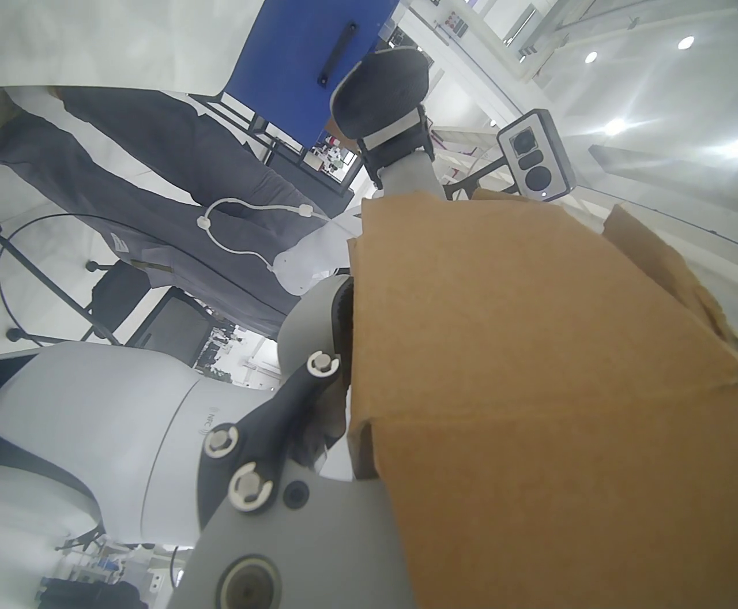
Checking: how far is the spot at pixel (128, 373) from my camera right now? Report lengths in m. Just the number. 0.327
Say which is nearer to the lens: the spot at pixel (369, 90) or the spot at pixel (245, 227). spot at pixel (369, 90)
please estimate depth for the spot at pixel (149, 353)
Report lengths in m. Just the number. 0.368
